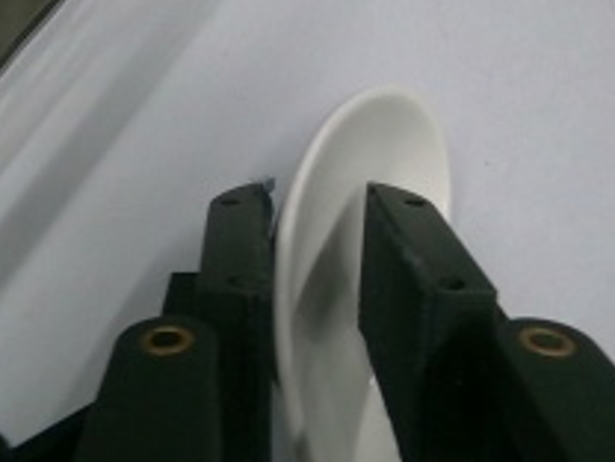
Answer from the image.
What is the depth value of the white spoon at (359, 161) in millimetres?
106

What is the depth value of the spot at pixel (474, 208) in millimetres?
129

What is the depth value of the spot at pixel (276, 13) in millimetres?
142

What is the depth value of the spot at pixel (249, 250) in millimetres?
82

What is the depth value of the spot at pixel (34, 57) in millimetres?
136

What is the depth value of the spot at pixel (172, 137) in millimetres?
131

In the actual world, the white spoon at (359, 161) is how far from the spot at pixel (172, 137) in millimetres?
45

